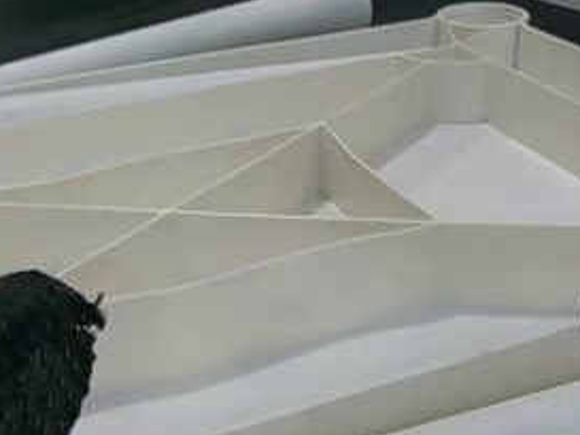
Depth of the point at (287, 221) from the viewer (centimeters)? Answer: Maybe 26 centimeters.
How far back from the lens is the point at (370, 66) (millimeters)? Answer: It's about 406 millimeters away.
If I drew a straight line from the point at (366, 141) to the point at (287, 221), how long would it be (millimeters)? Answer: Close to 112 millimeters.
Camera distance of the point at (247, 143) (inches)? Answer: The point at (247, 143) sits about 13 inches away.
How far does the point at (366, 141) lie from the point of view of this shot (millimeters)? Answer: About 363 millimeters.
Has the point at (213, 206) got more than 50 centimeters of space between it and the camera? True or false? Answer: false
